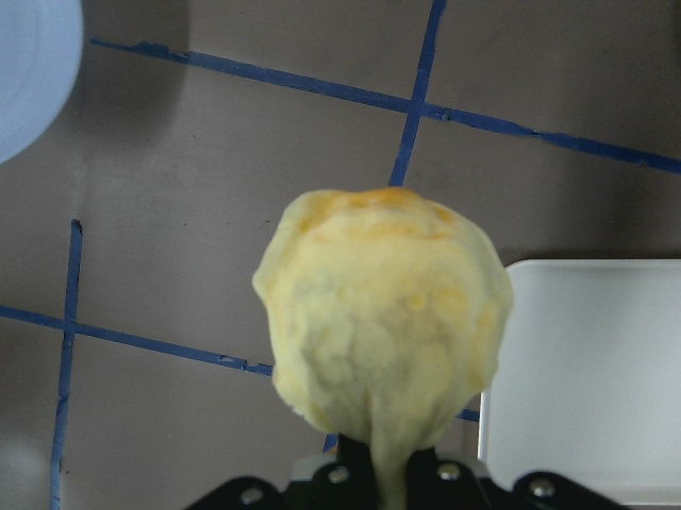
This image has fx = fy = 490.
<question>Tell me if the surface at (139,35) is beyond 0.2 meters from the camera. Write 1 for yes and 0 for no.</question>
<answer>1</answer>
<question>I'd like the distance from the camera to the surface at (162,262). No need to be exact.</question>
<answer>Roughly 40 centimeters.</answer>
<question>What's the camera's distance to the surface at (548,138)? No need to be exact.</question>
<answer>About 37 centimeters from the camera.</answer>
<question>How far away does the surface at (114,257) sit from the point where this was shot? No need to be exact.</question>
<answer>Approximately 41 centimeters.</answer>
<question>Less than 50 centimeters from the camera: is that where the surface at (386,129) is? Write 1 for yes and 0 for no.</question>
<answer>1</answer>
